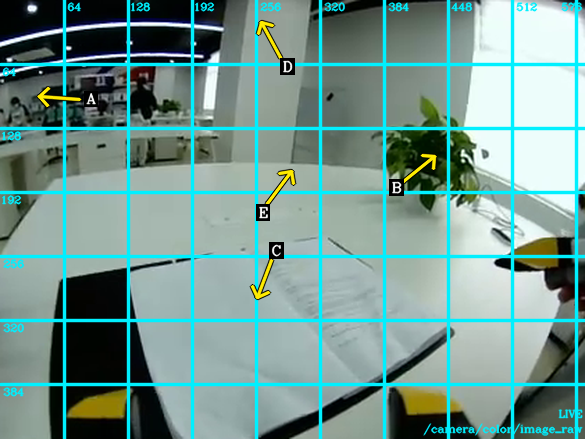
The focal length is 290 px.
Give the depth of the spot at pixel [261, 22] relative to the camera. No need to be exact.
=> roughly 2.5 m
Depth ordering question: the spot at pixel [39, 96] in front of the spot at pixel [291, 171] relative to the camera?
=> no
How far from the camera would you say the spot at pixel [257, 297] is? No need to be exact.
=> roughly 0.4 m
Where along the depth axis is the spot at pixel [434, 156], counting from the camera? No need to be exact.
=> roughly 0.9 m
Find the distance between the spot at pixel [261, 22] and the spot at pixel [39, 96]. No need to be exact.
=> roughly 4.5 m
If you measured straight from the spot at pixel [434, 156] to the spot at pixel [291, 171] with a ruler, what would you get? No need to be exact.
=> roughly 0.6 m
